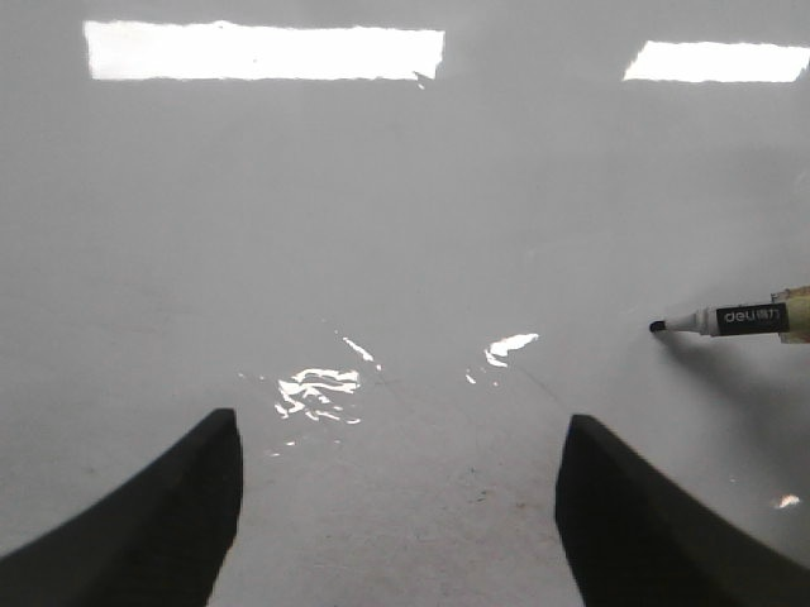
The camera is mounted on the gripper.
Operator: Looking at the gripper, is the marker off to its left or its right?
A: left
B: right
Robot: B
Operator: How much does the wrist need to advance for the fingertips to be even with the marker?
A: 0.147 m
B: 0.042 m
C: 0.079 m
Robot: A
